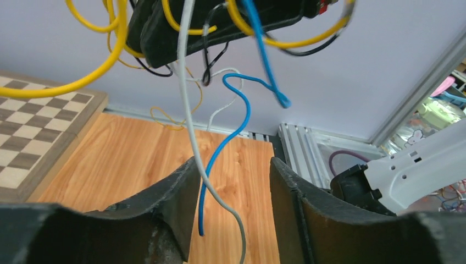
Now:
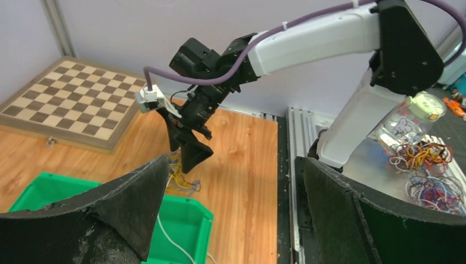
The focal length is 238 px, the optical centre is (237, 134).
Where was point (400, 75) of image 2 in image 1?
moved
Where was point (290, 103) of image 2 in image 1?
[282, 118]
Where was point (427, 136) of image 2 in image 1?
hidden
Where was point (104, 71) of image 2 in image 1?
[25, 83]
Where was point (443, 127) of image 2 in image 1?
hidden
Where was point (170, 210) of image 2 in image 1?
out of view
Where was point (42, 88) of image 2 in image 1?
out of view
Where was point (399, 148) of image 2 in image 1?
hidden
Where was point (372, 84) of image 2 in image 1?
moved
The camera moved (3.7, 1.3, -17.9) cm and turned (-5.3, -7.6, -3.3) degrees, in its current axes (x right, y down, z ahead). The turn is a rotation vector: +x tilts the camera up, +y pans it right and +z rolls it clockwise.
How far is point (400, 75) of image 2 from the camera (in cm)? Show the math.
Match in image 1: it moved, so can't triangulate
Estimated depth ≈ 30.8 cm
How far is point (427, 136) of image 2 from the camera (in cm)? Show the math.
Match in image 1: hidden, so can't triangulate
Estimated depth ≈ 86.3 cm
